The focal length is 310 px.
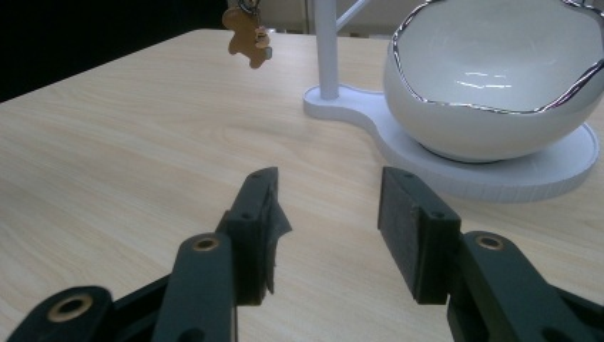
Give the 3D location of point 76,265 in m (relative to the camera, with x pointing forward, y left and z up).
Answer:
(0.199, 0.146, -0.061)

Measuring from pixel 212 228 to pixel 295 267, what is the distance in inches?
2.64

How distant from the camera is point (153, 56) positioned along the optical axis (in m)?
0.53

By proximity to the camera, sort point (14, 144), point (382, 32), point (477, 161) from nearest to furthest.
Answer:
1. point (477, 161)
2. point (14, 144)
3. point (382, 32)

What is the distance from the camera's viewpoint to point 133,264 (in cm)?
19.7

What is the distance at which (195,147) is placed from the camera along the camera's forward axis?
0.972 ft

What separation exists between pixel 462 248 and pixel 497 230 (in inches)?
5.96

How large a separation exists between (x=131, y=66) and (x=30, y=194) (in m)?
0.31

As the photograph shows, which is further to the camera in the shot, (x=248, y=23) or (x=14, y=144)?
(x=14, y=144)

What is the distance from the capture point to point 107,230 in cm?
22.2

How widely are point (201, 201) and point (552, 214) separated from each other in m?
0.24

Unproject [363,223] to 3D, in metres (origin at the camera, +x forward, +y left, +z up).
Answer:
(0.207, -0.042, -0.034)

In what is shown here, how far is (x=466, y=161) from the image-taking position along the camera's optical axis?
21.9cm

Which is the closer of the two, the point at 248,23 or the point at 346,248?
the point at 346,248

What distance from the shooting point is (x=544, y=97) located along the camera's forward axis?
213mm

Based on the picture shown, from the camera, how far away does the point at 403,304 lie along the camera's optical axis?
0.16m

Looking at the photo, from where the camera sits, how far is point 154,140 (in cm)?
31.4

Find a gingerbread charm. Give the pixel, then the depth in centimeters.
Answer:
[247, 34], 25.5 centimeters
